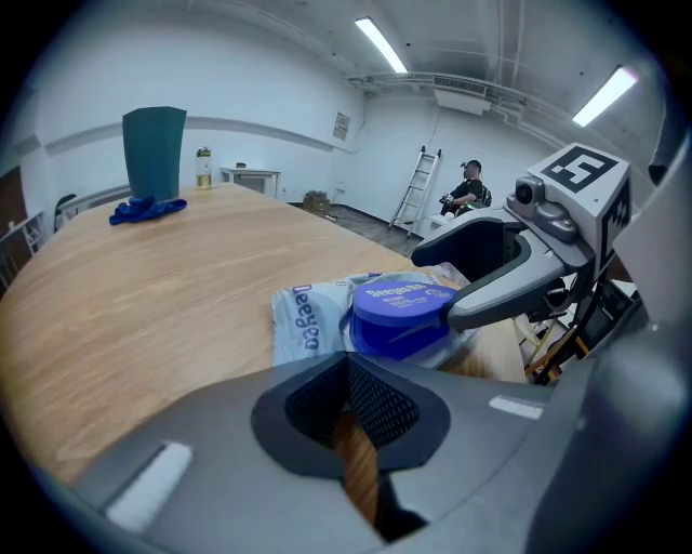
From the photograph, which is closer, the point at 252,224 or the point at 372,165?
the point at 252,224

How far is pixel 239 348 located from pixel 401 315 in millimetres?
118

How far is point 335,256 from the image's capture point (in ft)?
0.820

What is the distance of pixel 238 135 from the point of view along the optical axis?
5.748 ft

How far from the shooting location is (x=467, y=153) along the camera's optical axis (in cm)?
226.8

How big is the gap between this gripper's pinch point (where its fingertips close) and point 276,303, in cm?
7.2

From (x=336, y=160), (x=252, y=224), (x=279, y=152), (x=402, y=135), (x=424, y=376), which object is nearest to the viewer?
(x=424, y=376)

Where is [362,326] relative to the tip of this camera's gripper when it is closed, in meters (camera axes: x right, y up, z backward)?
(0.005, 0.016, 0.000)

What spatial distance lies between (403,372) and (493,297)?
0.070 m

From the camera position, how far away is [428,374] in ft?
0.207

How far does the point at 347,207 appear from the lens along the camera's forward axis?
4.153 m

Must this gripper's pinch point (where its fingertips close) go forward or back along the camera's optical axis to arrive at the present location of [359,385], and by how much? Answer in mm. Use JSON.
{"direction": "back", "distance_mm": 27}

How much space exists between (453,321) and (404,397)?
2.30 inches

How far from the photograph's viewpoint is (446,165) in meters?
2.581

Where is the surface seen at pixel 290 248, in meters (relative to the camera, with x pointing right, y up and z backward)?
(-0.083, 0.036, -0.240)

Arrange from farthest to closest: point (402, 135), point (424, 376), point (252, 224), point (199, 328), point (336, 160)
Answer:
point (336, 160) → point (402, 135) → point (252, 224) → point (199, 328) → point (424, 376)

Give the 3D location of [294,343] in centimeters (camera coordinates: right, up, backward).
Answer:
(-3.4, -4.8, -10.2)

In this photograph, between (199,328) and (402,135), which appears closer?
(199,328)

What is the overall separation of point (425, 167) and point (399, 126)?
116.6 centimetres

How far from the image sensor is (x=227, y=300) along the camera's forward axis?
132 mm

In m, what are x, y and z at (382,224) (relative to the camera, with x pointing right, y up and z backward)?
(0.857, 1.097, -3.612)

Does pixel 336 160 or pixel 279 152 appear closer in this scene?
pixel 279 152

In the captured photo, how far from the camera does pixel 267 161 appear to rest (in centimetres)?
235.0

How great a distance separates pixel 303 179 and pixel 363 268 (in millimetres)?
3559

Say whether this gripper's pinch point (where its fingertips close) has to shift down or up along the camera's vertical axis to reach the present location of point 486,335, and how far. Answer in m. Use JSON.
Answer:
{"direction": "down", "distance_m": 0.030}

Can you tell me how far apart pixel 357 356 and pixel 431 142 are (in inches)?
159.55

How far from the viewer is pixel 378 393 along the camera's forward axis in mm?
66
